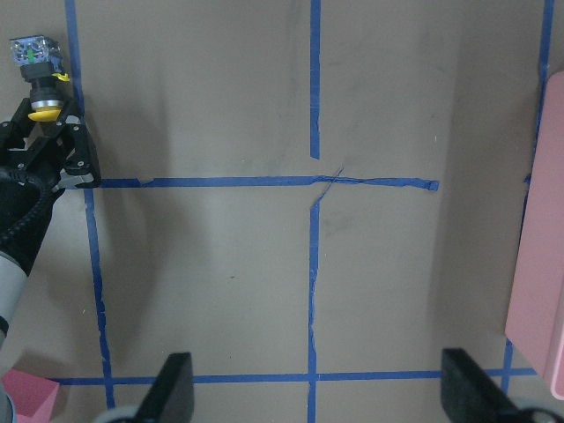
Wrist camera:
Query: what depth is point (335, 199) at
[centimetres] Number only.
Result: 44.5
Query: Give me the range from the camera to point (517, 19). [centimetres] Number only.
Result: 41.0
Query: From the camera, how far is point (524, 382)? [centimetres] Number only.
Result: 50.0
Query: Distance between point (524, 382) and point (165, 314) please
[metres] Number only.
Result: 0.443
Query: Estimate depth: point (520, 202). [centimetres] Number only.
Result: 45.1
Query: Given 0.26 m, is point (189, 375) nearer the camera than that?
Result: Yes.
